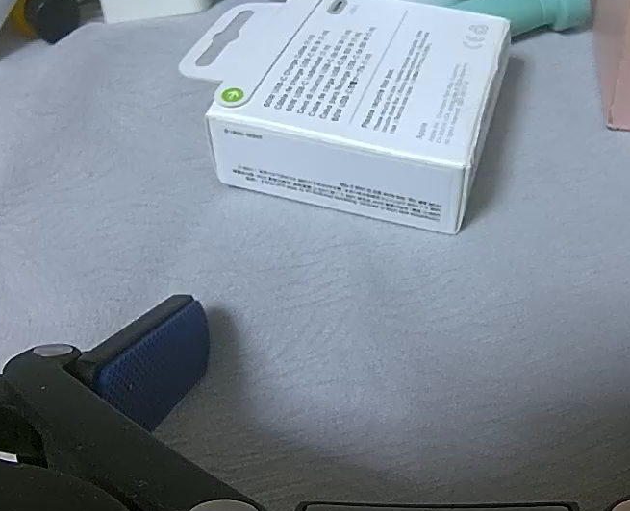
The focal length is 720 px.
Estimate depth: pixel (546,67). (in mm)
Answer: about 204 millimetres
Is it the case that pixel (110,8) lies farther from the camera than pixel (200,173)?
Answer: yes
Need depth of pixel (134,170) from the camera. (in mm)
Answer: about 194 millimetres
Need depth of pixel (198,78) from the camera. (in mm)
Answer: about 215 millimetres
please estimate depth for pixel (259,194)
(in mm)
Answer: about 185 millimetres
